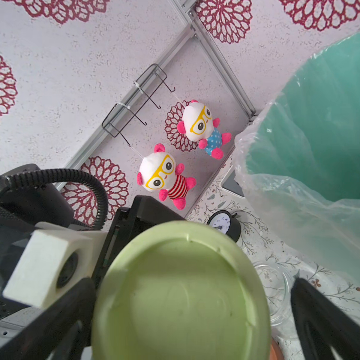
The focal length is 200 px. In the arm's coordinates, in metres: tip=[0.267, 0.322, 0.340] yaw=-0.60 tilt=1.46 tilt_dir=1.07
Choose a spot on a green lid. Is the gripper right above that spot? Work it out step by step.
Green lid: at (181, 295)
Going straight down, the gripper lands at: (195, 291)
Gap right in the picture: about -0.001 m
Gap up in the picture: about -0.004 m
Picture right, in the arm's axes = (cos(yaw), sin(yaw)) = (cos(-0.60), sin(-0.60)) = (0.825, -0.565)
Picture up, in the arm's axes = (-sin(yaw), cos(yaw)) = (0.565, 0.825)
Move = gap right * picture right + gap up * picture up = -0.001 * (0.825, -0.565) + (-0.004) * (0.565, 0.825) = (-0.003, -0.003) m
New position = tip + move = (0.267, 0.322) + (-0.003, -0.003) = (0.264, 0.319) m
Length of the move = sqrt((-0.003)^2 + (-0.003)^2) = 0.004 m
Lined up (within 0.02 m)? 0.004 < 0.02, so yes
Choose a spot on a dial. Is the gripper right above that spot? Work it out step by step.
Dial: at (221, 217)
Going straight down, the gripper lands at: (195, 291)
Gap right in the picture: about -0.140 m (measured parallel to the ground, though from here the point appears right of the landing spot)
Gap up in the picture: about 0.330 m
Picture right, in the arm's axes = (cos(yaw), sin(yaw)) = (cos(-0.60), sin(-0.60)) = (0.825, -0.565)
Picture up, in the arm's axes = (-sin(yaw), cos(yaw)) = (0.565, 0.825)
Move = gap right * picture right + gap up * picture up = -0.140 * (0.825, -0.565) + 0.330 * (0.565, 0.825) = (0.071, 0.351) m
New position = tip + move = (0.267, 0.322) + (0.071, 0.351) = (0.338, 0.673) m
Length of the move = sqrt(0.071^2 + 0.351^2) = 0.358 m
Lined up (within 0.02 m)? 0.358 >= 0.02, so no
